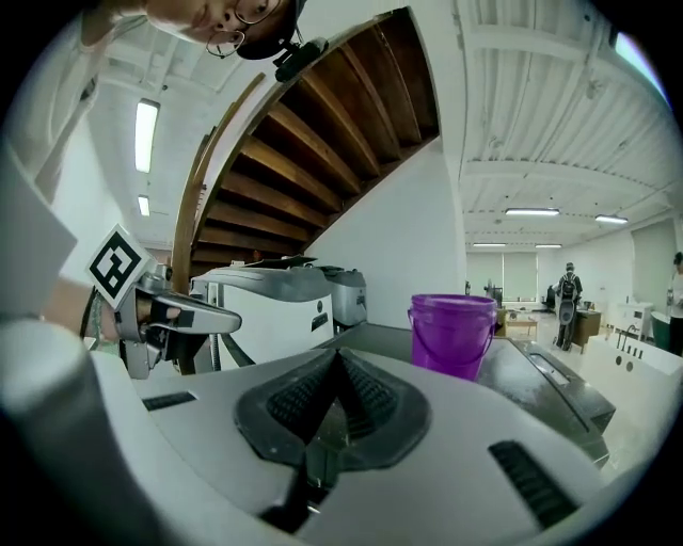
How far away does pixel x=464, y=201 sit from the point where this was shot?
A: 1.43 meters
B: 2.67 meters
B
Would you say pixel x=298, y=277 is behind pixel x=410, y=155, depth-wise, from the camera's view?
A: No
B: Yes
A
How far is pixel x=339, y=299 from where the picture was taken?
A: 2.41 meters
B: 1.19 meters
B
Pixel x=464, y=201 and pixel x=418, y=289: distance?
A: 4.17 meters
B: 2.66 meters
B
